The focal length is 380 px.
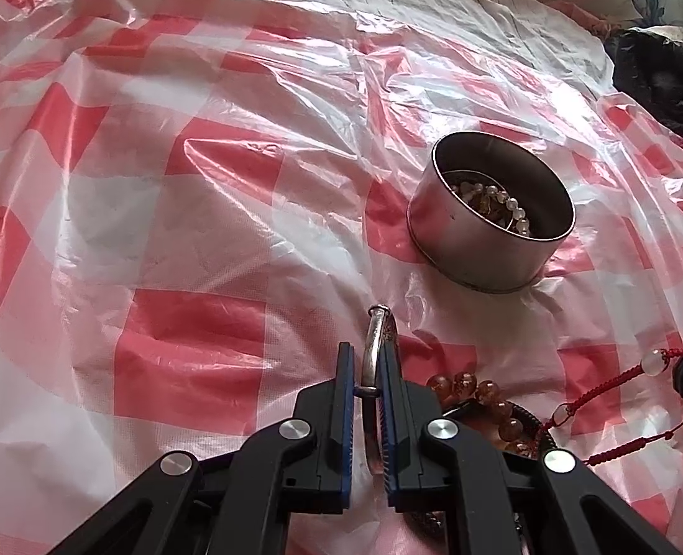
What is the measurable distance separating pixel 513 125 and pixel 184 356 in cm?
34.3

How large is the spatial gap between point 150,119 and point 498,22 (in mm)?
729

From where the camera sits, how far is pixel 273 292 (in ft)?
0.490

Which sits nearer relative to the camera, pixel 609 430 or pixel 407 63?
pixel 609 430

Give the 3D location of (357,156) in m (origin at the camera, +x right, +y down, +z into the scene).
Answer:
(0.009, -0.072, 0.221)

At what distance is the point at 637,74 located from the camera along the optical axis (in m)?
0.549

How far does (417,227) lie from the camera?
218 mm

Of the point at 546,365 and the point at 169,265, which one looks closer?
the point at 169,265

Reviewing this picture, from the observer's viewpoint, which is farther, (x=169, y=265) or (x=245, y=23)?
(x=245, y=23)

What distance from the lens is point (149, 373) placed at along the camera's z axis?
0.123 metres

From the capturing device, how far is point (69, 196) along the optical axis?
0.147 m

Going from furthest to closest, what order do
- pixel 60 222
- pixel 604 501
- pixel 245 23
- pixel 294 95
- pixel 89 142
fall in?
pixel 245 23
pixel 294 95
pixel 89 142
pixel 60 222
pixel 604 501

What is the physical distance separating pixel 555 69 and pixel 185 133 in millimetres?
684

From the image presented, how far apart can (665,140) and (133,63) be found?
28.72 inches

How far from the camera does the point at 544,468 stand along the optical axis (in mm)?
62

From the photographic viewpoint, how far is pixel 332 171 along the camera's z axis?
0.687 feet

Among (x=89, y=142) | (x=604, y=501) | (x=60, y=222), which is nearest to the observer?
(x=604, y=501)

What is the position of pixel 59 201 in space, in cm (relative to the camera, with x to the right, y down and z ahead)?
(-13.3, -3.3, 14.2)

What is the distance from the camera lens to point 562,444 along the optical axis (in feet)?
0.529

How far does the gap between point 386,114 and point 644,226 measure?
269 millimetres

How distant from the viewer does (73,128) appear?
164mm

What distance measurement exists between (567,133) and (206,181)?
38.5 centimetres

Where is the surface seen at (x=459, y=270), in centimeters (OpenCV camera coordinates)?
(6.6, -0.4, 20.8)
